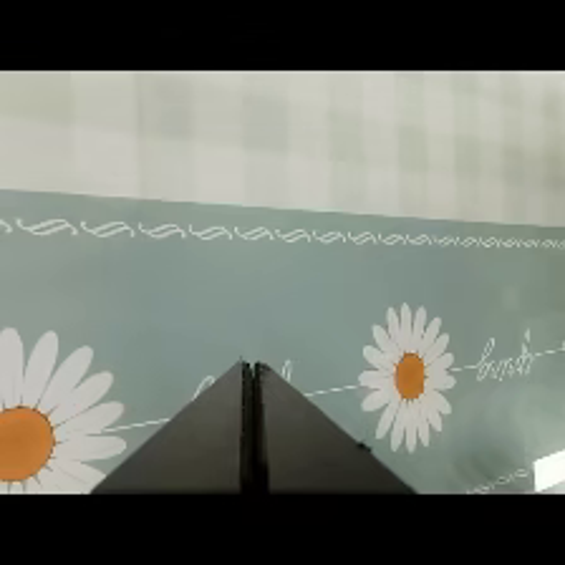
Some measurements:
point (94, 97) depth from viewpoint	34.4 cm
point (172, 389) depth from viewpoint	36.9 cm
point (134, 139) depth from viewpoint	35.8 cm
point (192, 150) depth from viewpoint	38.2 cm
point (346, 283) depth from viewpoint	46.0 cm
point (339, 321) depth from viewpoint	45.4 cm
